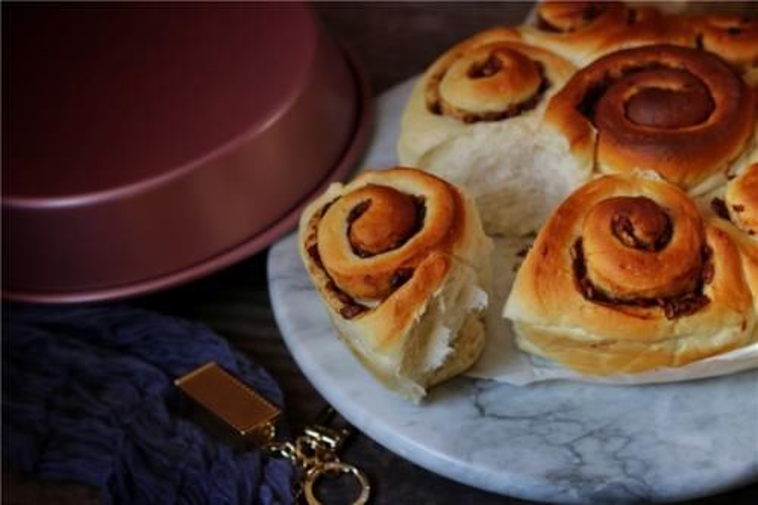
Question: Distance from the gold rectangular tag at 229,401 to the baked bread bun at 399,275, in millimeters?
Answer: Close to 92 mm.

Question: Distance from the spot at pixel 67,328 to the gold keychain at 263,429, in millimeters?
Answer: Close to 120 mm.

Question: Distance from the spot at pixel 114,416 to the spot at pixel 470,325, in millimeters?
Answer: Close to 152 mm.

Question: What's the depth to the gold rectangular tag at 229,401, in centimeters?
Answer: It's 59.7 cm away.

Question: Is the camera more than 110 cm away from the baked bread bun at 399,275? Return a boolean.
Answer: false

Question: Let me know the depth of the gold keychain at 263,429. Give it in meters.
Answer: Maybe 0.585 m.

